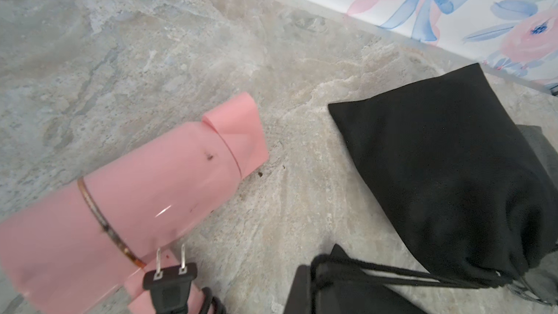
Q: Set the gripper width for the black cloth at (x=450, y=169): how wide is it?
A: About 6.3 inches
Q: Give the 3D distance separating the black cloth at (x=450, y=169) and the black plug at (x=169, y=282).
A: About 9.4 inches
Q: I need to know which is nearer the camera, the black plug or the black cloth at (x=450, y=169).
A: The black plug
Q: Tell me how far into the scene the pink hair dryer sits, measured from the camera.
A: About 5.1 inches
